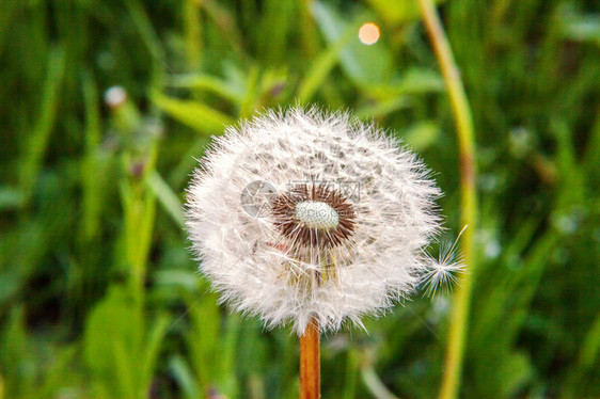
[request] depth of the dandelion center @ (314, 217)
In cm, please. Tell me briefly.
[reply] Depth: 15.3 cm.
[request] Before I do anything, I need to know how wide the dandelion center @ (314, 217) is. In cm, please. Tell me briefly.
[reply] 1.4 cm, roughly.
